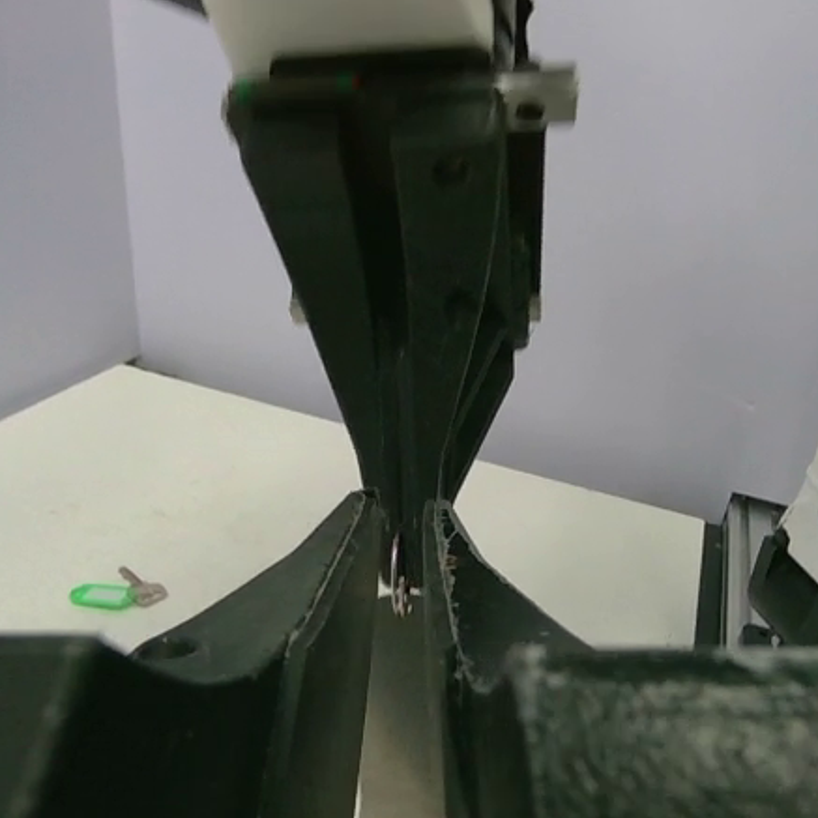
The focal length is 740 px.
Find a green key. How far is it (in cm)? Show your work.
Location: (116, 598)
Opposite edges: (70, 598), (133, 598)
Apparent span = 133 - 70 = 63 px
Actual span: about 4.6 cm
Depth = focal length * actual span / apparent span = 740 * 4.6 / 63 = 54.0 cm
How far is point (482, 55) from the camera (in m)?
0.158
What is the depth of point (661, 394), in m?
0.734
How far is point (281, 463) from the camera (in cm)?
73.7
